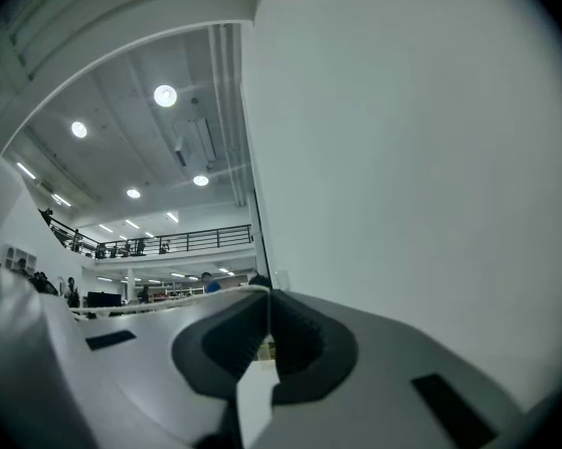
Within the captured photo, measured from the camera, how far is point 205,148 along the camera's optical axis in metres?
4.50

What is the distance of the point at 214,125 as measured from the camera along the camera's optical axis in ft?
13.60

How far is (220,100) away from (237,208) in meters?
5.17

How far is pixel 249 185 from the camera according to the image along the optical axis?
5786 mm

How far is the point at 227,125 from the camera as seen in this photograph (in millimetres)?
3429

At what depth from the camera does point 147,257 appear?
17.121 feet

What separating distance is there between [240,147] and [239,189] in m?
2.32

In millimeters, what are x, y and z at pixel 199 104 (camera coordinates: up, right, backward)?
(3643, -2470, -3441)

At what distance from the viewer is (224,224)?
22.973ft

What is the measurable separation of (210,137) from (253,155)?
4122 millimetres

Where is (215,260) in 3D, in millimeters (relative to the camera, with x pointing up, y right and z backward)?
(-1531, -2682, -5888)

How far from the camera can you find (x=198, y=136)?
397.1cm

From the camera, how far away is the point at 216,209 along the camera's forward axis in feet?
23.96

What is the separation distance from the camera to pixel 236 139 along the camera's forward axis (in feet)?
12.88

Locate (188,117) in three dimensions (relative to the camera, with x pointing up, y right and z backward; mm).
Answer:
(3444, -2967, -3675)
